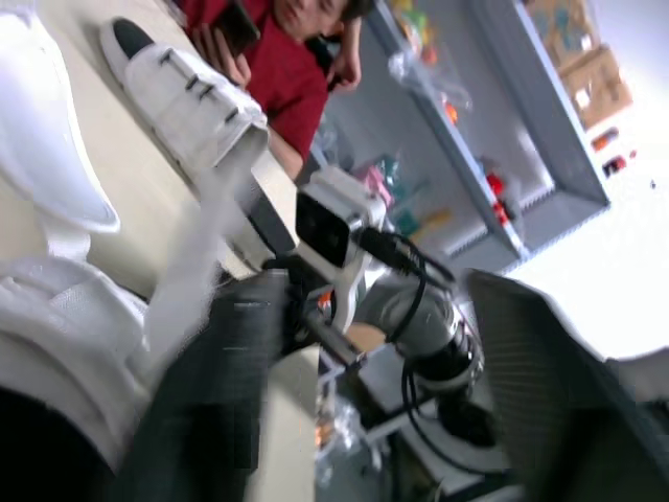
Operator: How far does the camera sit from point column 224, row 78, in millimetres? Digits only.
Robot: 367
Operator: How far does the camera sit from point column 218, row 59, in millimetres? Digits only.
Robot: 777
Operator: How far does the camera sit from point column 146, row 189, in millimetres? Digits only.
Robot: 287
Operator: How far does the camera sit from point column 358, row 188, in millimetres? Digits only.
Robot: 229
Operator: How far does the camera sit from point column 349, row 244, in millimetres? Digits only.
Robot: 225
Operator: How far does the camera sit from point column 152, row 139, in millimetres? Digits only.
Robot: 333
